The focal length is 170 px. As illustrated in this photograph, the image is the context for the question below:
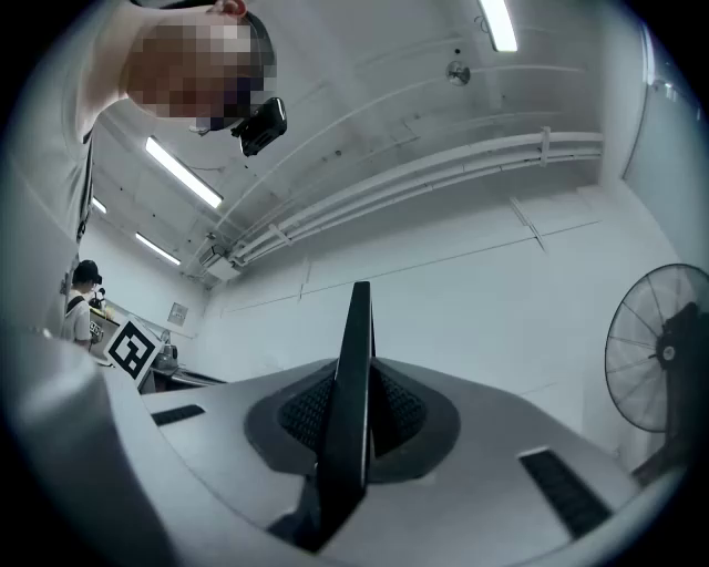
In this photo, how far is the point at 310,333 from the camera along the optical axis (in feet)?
5.301

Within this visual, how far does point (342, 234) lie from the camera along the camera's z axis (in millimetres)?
2164

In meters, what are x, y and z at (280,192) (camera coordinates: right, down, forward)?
(-1.214, -1.409, 2.390)

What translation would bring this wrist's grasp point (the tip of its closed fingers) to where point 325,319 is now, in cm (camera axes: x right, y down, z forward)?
(-29.9, 34.7, 150.9)

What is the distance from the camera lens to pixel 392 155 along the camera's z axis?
6.161ft

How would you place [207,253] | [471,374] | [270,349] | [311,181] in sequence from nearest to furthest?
[471,374] < [270,349] < [311,181] < [207,253]

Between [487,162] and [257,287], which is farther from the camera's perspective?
[257,287]

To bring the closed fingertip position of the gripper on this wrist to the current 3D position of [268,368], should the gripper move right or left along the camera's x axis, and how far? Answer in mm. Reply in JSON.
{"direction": "left", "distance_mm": 900}

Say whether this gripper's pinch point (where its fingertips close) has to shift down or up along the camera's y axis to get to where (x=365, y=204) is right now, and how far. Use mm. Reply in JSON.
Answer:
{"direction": "up", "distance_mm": 775}

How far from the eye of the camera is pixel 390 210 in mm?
1934

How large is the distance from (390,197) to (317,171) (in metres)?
1.371

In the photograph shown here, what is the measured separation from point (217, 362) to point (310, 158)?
12.287 feet

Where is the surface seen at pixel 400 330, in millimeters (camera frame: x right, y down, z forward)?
(337, 389, 1212)

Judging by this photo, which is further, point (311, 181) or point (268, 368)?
point (311, 181)

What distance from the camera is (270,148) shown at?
5.648ft

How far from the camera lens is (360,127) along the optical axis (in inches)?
66.50

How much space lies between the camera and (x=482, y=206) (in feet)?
4.373

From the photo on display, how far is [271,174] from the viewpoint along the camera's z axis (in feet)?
7.015

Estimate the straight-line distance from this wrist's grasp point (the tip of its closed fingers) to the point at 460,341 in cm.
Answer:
116.3

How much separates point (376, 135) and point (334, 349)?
100.07 inches

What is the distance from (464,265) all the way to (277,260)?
276.7cm

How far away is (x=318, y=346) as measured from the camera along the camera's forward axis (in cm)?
150.0

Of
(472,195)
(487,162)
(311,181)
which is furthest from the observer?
(311,181)

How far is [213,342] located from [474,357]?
428.7 cm

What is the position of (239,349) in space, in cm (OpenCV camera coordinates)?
(-176.9, 107.1, 213.7)

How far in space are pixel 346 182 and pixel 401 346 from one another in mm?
2215

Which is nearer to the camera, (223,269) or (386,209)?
(386,209)
